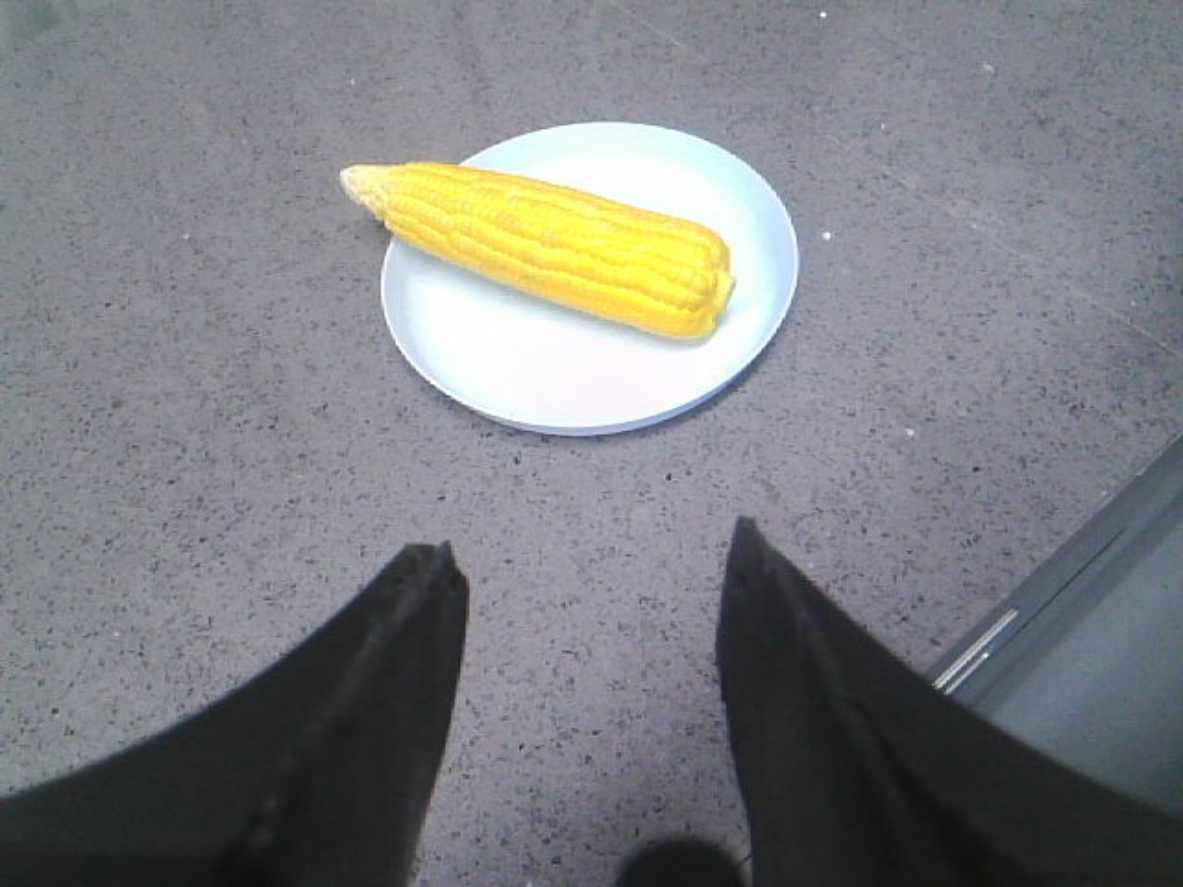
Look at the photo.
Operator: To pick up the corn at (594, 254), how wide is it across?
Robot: 4.5 centimetres
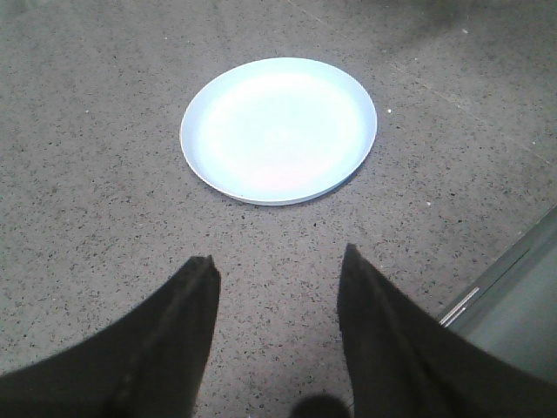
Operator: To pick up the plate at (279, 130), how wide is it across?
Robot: 18.0 centimetres
